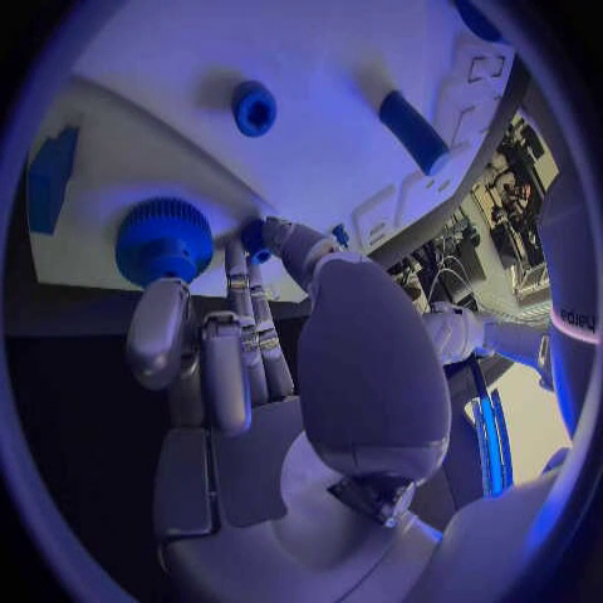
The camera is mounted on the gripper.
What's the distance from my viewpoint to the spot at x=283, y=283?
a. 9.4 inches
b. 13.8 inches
a. 9.4 inches
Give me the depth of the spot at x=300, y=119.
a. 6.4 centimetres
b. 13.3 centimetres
a. 6.4 centimetres
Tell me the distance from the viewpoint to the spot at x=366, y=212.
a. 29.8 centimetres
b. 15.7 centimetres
b. 15.7 centimetres
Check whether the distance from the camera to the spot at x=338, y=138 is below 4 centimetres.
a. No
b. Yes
a. No
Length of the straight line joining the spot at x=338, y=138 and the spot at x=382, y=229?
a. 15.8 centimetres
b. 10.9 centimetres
a. 15.8 centimetres
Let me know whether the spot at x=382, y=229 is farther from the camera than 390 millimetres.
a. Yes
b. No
b. No
